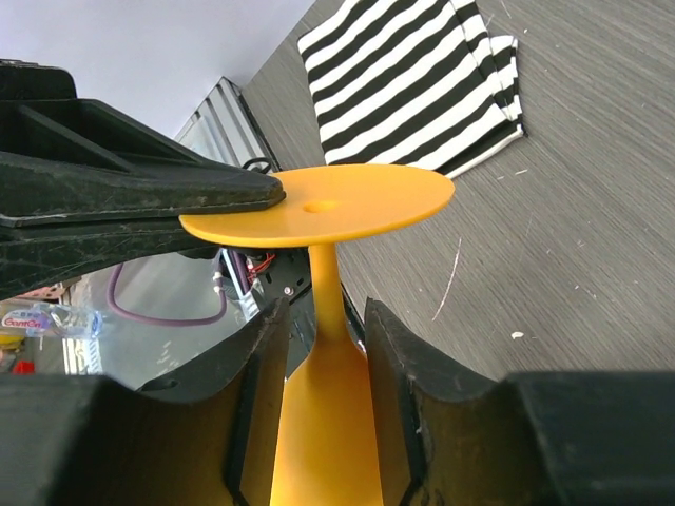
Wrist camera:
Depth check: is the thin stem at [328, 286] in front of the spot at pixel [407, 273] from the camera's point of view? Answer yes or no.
Yes
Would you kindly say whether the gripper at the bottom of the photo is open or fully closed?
The gripper is partly open, with a gap between its fingers.
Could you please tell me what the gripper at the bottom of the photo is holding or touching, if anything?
An orange plastic object
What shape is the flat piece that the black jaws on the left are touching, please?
It is a flat, round disc.
